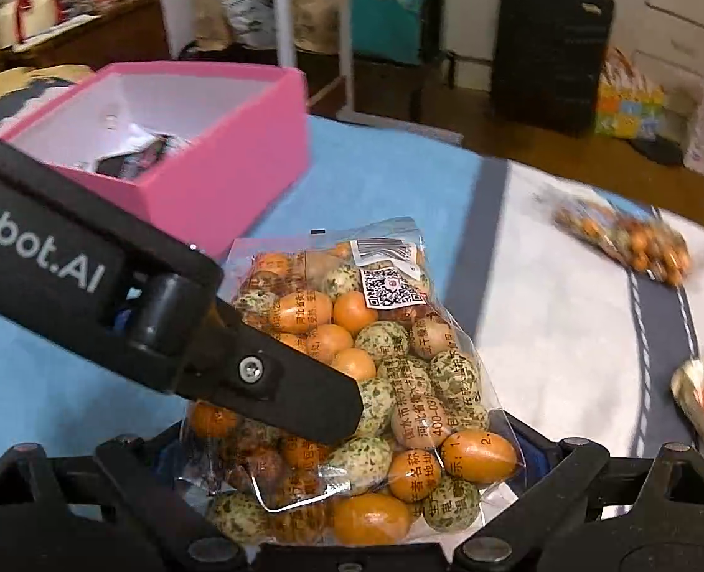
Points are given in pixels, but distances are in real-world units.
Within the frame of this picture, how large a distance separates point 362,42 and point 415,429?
1449mm

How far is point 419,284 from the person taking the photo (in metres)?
0.146

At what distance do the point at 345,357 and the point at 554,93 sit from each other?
1.498 m

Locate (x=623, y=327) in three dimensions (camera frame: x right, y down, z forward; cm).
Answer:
(21.0, 2.9, 31.4)

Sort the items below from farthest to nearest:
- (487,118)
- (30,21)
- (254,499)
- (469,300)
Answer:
(487,118) > (30,21) > (469,300) > (254,499)

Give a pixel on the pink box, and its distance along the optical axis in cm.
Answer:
(206, 159), 32.2 cm

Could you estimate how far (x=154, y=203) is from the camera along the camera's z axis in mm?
288

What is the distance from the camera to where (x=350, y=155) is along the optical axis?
0.485 metres

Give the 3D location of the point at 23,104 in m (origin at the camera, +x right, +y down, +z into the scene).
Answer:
(-0.647, -0.371, 0.701)

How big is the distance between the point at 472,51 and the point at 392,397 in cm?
169.9

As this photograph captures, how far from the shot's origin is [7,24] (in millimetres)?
811

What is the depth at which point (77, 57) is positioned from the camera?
3.019ft

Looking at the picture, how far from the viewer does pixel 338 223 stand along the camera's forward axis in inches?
16.16

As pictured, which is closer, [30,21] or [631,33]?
[30,21]

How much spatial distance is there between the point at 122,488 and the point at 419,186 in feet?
1.374

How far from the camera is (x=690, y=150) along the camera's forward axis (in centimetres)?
128.6

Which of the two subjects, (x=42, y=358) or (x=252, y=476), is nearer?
(x=252, y=476)

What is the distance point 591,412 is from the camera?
0.268m
